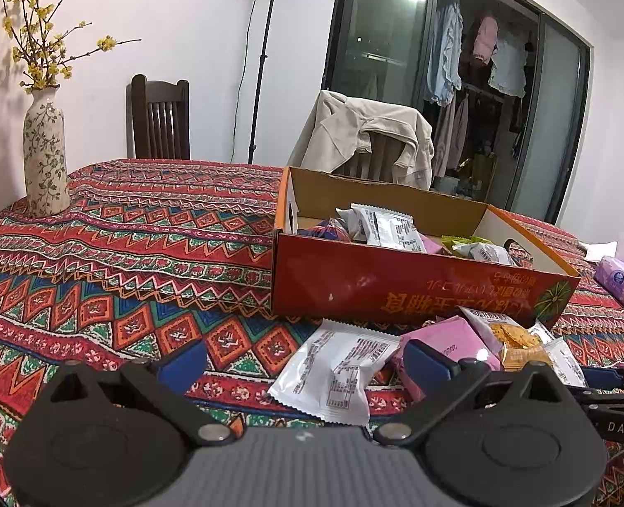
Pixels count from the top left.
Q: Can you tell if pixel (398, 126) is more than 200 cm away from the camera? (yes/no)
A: No
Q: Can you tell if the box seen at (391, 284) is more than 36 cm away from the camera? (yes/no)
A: No
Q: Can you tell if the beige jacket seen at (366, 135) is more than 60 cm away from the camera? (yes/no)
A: Yes
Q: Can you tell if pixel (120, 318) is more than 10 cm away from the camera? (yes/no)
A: Yes
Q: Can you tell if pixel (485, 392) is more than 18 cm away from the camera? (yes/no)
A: No
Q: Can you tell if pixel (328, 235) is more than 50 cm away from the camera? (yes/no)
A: No
